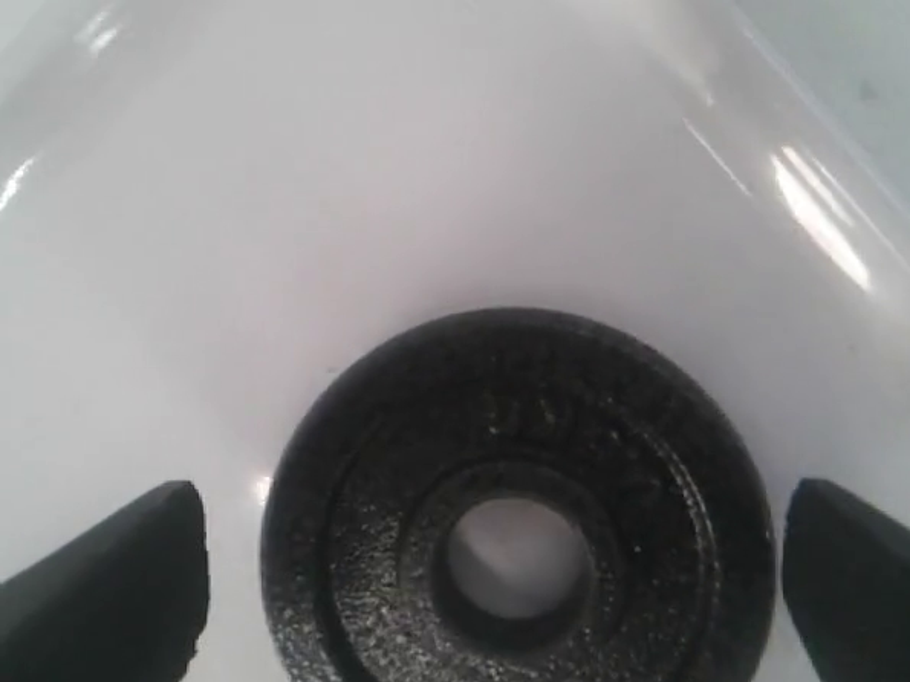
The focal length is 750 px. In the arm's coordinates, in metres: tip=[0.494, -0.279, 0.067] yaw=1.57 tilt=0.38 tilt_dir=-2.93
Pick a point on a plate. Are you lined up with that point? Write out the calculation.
Plate: at (520, 535)
Where the gripper would land: (506, 500)
Error right in the picture ≈ 0.002 m
Error up in the picture ≈ -0.007 m
Picture right, in the arm's axes = (cos(yaw), sin(yaw)) = (cos(1.57), sin(1.57)) = (0.001, 1.000)
Picture up, in the arm's axes = (-sin(yaw), cos(yaw)) = (-1.000, 0.001)
Move = error right × picture right + error up × picture up = 0.002 × (0.001, 1.000) + (-0.007) × (-1.000, 0.001) = (0.007, 0.002) m
Goal = tip + move = (0.494, -0.279) + (0.007, 0.002) = (0.501, -0.277) m
Length of the move = √(0.007² + 0.002²) = 0.007 m
Lined up (within 0.02 m)? 0.007 < 0.02, so yes
